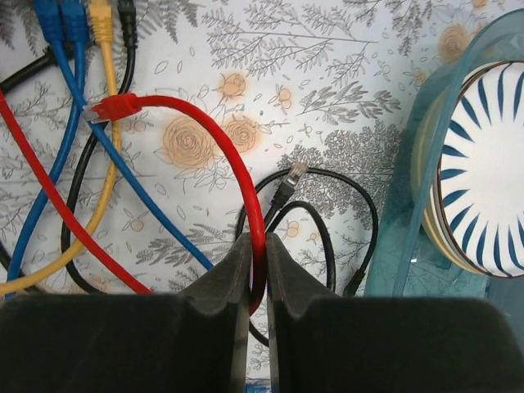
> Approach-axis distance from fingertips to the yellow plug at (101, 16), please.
14 cm
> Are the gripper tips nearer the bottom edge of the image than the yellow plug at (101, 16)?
yes
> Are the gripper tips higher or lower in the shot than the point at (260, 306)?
higher
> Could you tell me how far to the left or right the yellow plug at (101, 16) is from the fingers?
10 cm to the left
